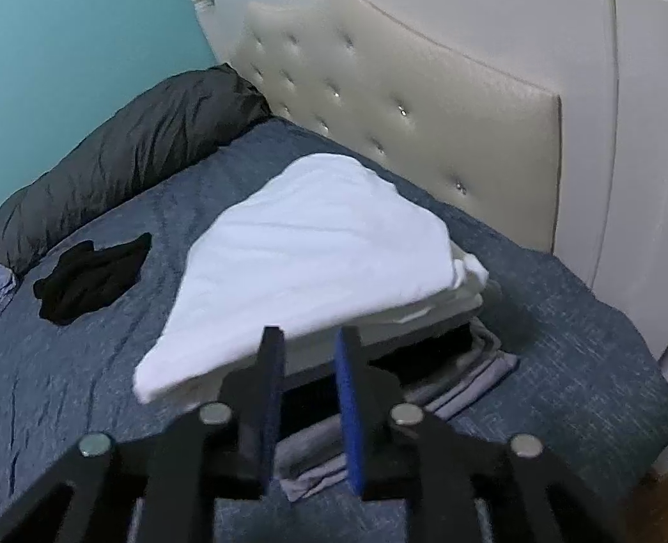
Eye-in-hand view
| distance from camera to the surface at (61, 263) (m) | 0.78 |
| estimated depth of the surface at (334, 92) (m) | 0.67 |
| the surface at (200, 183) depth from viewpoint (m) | 0.93 |
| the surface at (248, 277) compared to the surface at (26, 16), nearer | surface at (248, 277) |
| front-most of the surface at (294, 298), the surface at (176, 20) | surface at (294, 298) |
